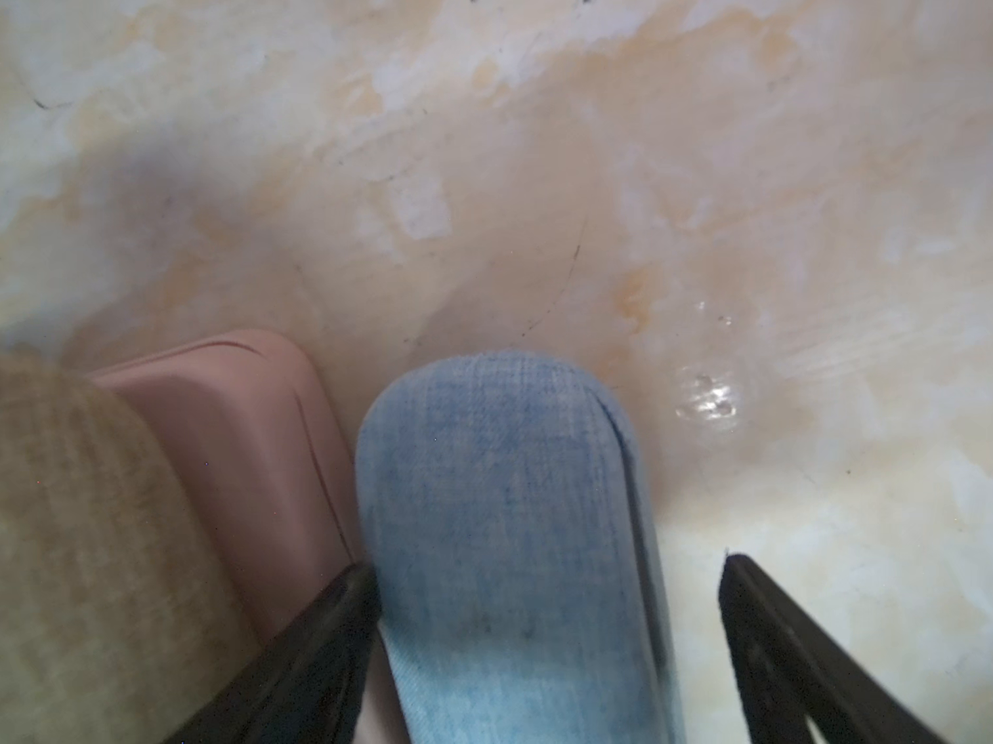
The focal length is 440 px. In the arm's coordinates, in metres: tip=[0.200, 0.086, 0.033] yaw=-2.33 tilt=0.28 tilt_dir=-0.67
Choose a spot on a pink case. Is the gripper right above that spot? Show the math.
Pink case: at (242, 434)
Where the gripper would land: (556, 593)
Error right in the image ≈ -0.062 m
Error up in the image ≈ 0.033 m
Image right, in the arm's axes = (cos(yaw), sin(yaw)) = (cos(-2.33), sin(-2.33)) = (-0.688, -0.725)
Image up, in the arm's axes = (-sin(yaw), cos(yaw)) = (0.725, -0.688)
Move = error right * image right + error up * image up = -0.062 * (-0.688, -0.725) + 0.033 * (0.725, -0.688) = (0.067, 0.022) m
Target = tip + move = (0.200, 0.086) + (0.067, 0.022) = (0.267, 0.108) m
Distance to move = sqrt(0.067^2 + 0.022^2) = 0.071 m
Lined up (within 0.02 m)? 0.071 >= 0.02, so no
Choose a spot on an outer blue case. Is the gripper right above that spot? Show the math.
Outer blue case: at (501, 501)
Where the gripper would land: (556, 593)
Error right in the image ≈ -0.011 m
Error up in the image ≈ 0.022 m
Image right, in the arm's axes = (cos(yaw), sin(yaw)) = (cos(-2.33), sin(-2.33)) = (-0.688, -0.725)
Image up, in the arm's axes = (-sin(yaw), cos(yaw)) = (0.725, -0.688)
Move = error right * image right + error up * image up = -0.011 * (-0.688, -0.725) + 0.022 * (0.725, -0.688) = (0.024, -0.007) m
Target = tip + move = (0.200, 0.086) + (0.024, -0.007) = (0.224, 0.079) m
Distance to move = sqrt(0.024^2 + (-0.007)^2) = 0.025 m
Lined up (within 0.02 m)? 0.025 >= 0.02, so no
